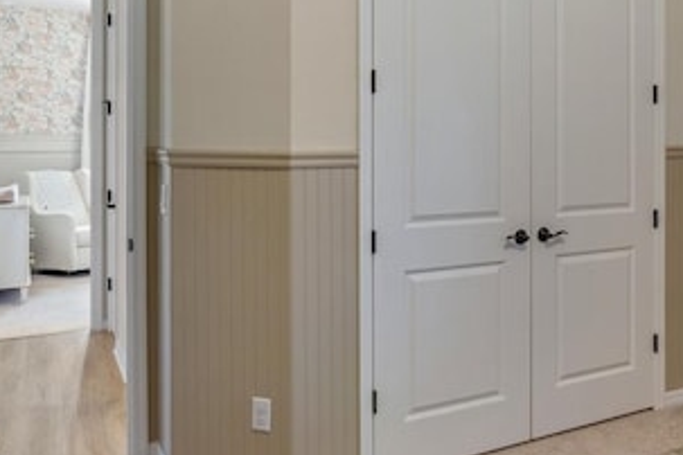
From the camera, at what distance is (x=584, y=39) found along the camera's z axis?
9.88 feet

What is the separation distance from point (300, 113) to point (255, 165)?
0.24m

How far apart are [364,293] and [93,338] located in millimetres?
3014

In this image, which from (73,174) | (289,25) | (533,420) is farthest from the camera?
(73,174)

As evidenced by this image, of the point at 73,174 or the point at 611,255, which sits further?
the point at 73,174

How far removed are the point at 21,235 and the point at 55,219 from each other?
1013mm

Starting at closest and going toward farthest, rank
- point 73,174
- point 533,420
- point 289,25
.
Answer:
point 289,25, point 533,420, point 73,174

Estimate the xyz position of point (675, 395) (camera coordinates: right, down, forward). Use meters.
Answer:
(1.61, 0.81, 3.40)

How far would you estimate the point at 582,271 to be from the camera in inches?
123

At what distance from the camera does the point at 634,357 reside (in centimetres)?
329

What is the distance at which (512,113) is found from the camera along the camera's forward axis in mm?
2910

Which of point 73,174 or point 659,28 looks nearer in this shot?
point 659,28

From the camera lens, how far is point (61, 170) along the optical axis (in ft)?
26.9

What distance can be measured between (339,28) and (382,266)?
2.96 ft

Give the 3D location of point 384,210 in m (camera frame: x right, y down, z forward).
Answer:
(0.17, -0.07, 2.78)

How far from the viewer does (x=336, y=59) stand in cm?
265

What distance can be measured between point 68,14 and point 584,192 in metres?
6.42

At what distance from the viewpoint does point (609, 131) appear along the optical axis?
311cm

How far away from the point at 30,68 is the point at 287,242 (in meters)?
6.13

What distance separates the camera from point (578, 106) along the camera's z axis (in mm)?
3032

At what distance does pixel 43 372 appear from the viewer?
458 centimetres

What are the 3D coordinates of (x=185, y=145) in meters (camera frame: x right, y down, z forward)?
(-0.55, -0.31, 2.79)
